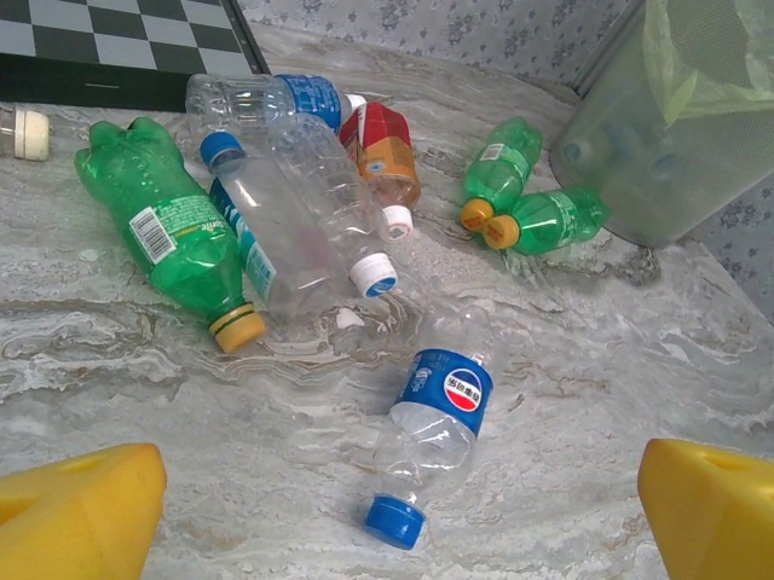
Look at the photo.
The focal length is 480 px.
Is the green bottle at (178, 238)'s pixel x-coordinate less than half the image width? Answer: yes
If tape were laid horizontally from the left edge of the picture, which would it reach only using more tape, the green bottle at (178, 238) or the blue label at (448, 381)? Answer: the blue label
Using top-left origin pixel coordinates, which of the orange-brown bottle at (375, 138) or the green bottle at (178, 238) has the maximum vertical coordinate? Answer: the green bottle
Does reaching the orange-brown bottle at (375, 138) with the camera take a longer move than reaching the green bottle at (178, 238)? Answer: yes
